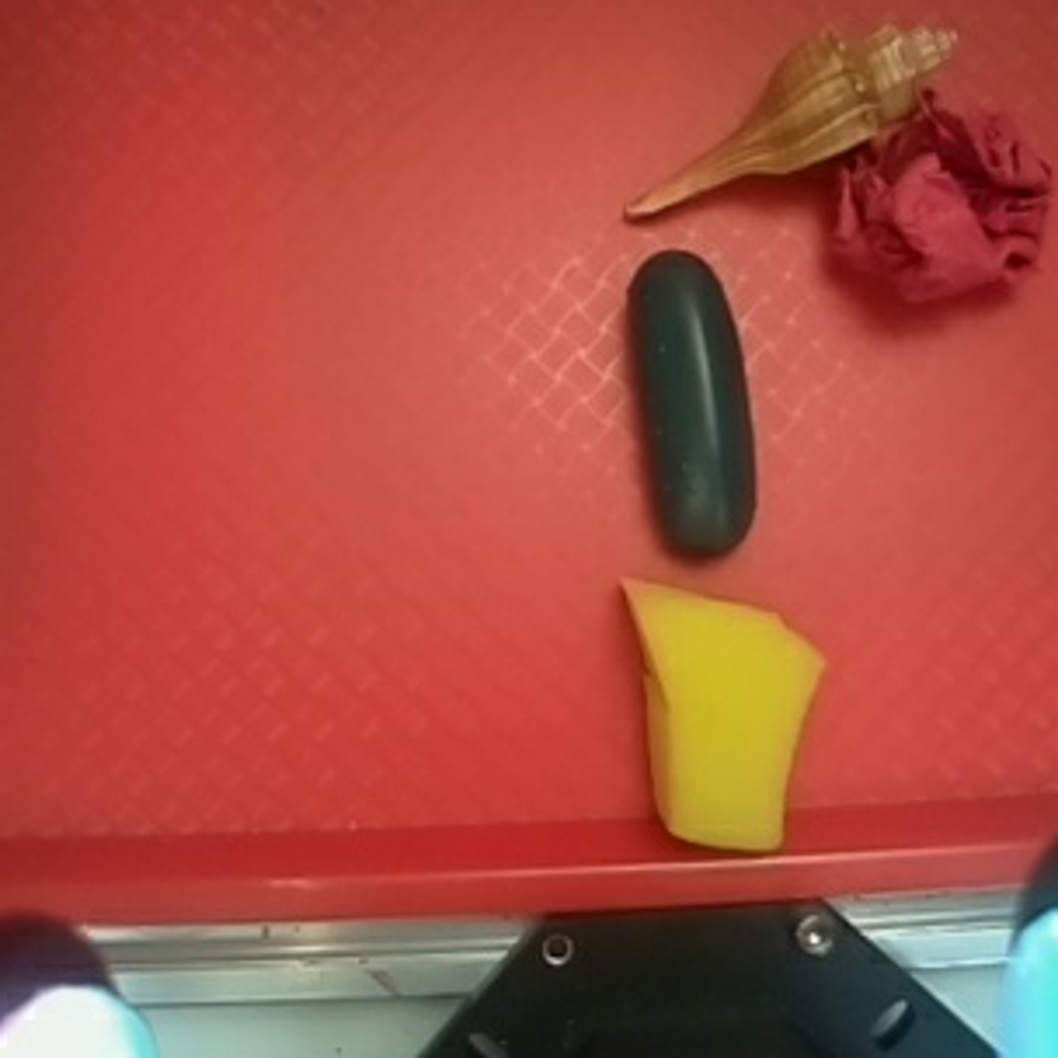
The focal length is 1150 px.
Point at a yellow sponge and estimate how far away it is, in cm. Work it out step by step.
Position in the image: (722, 708)
Edges: (674, 837), (729, 603)
Apparent size = √((729 − 674)² + (837 − 603)²) = 240 px
Actual size ≈ 5.2 cm
Distance from the camera = focal length × actual size / apparent size = 1150 × 5.2 / 240 = 24.9 cm
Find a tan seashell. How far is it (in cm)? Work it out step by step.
Position in the image: (809, 116)
Edges: (683, 168), (954, 33)
Apparent size = √((954 − 683)² + (168 − 33)²) = 303 px
Actual size ≈ 7.0 cm
Distance from the camera = focal length × actual size / apparent size = 1150 × 7.0 / 303 = 26.6 cm
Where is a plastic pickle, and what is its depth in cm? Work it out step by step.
Position in the image: (694, 401)
Edges: (671, 251), (715, 557)
Apparent size = √((715 − 671)² + (557 − 251)²) = 309 px
Actual size ≈ 7.1 cm
Distance from the camera = focal length × actual size / apparent size = 1150 × 7.1 / 309 = 26.4 cm
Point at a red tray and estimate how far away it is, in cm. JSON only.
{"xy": [57, 377], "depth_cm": 27.4}
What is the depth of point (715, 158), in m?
0.272
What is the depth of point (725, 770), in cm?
24.6
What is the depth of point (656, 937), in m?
0.258
